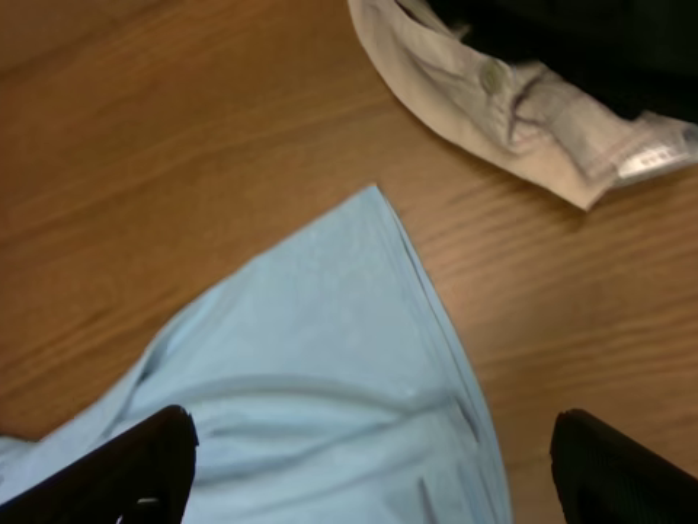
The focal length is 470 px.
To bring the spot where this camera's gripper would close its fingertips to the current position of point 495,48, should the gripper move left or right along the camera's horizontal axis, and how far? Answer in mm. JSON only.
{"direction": "right", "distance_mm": 73}

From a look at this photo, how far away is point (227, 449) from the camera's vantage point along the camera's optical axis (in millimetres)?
356

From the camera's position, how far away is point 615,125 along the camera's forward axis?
239 millimetres

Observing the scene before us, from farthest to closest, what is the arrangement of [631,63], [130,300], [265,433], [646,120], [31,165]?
1. [31,165]
2. [130,300]
3. [265,433]
4. [646,120]
5. [631,63]

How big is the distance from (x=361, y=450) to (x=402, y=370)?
0.211 feet

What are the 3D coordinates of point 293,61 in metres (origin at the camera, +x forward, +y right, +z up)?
(0.391, -0.046, 0.166)

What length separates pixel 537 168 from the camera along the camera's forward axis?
28.8 cm

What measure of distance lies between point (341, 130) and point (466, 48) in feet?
0.443

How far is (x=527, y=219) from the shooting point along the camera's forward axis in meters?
0.331

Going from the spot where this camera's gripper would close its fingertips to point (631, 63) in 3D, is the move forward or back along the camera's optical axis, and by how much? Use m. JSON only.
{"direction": "forward", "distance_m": 0.091}

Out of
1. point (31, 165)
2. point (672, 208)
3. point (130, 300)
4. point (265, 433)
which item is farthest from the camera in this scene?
point (31, 165)

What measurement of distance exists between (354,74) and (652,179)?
0.767 feet

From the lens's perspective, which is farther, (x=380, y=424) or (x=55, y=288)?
(x=55, y=288)

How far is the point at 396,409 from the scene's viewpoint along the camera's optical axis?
336mm

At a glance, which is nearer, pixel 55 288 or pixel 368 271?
pixel 368 271

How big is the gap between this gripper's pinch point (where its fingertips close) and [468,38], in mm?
234

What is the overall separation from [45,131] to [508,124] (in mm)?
412

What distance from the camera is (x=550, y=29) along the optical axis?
0.669 ft

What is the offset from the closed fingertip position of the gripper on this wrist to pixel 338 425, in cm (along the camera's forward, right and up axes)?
(25.0, -1.2, -8.5)

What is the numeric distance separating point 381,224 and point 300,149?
0.092 m

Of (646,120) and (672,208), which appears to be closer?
(646,120)

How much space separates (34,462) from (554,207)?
0.440 m

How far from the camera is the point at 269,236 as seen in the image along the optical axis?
14.83 inches

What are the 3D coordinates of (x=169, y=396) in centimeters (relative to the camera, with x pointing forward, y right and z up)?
(37.5, -14.0, -10.5)

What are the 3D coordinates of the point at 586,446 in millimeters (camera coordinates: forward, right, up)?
(79, 41, -32)

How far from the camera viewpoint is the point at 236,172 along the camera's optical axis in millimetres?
391

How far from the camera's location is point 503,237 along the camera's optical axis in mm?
333
